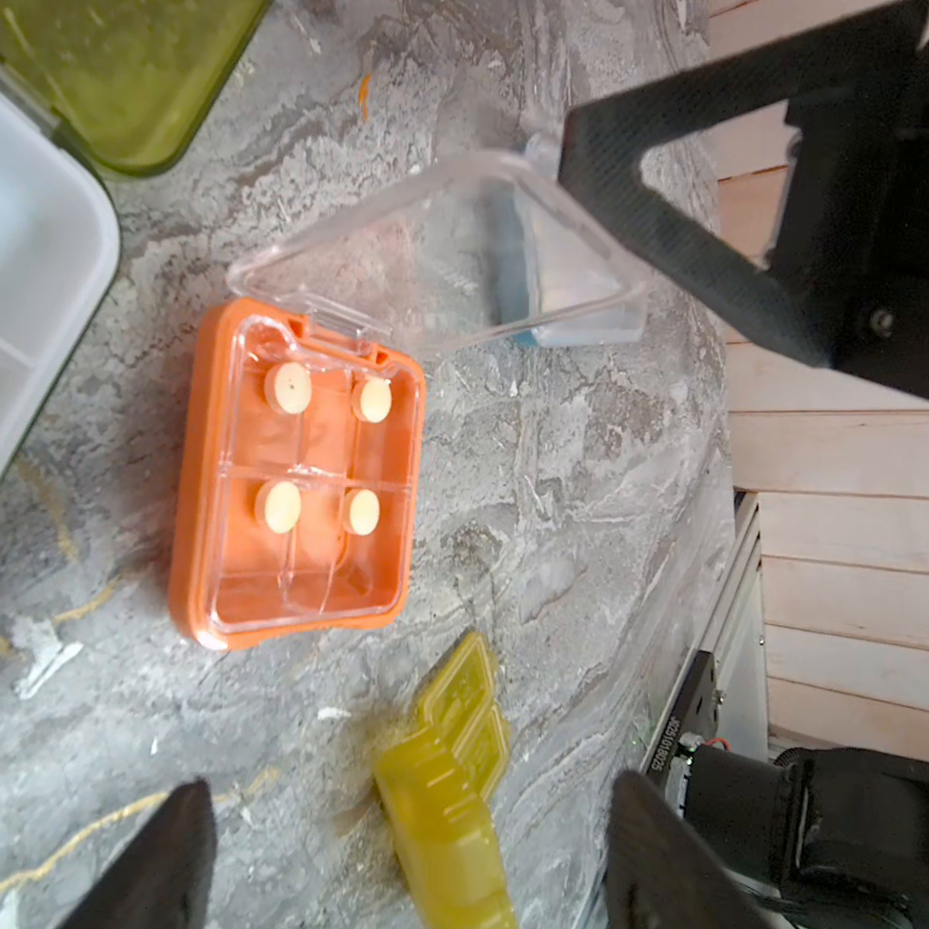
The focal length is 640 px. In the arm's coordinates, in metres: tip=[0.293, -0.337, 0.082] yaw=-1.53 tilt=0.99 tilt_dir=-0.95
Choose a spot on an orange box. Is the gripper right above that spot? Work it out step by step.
Orange box: at (257, 582)
Where the gripper would land: (167, 697)
Gap right in the picture ~ 0.013 m
Gap up in the picture ~ 0.022 m
Picture right, in the arm's axes = (cos(yaw), sin(yaw)) = (cos(-1.53), sin(-1.53)) = (0.041, -0.999)
Picture up, in the arm's axes = (-sin(yaw), cos(yaw)) = (0.999, 0.041)
Move = gap right * picture right + gap up * picture up = 0.013 * (0.041, -0.999) + 0.022 * (0.999, 0.041) = (0.023, -0.012) m
Goal = tip + move = (0.293, -0.337) + (0.023, -0.012) = (0.316, -0.349) m
Distance to move = sqrt(0.023**2 + (-0.012)**2) = 0.026 m
Lined up (within 0.02 m)? 0.026 >= 0.02, so no
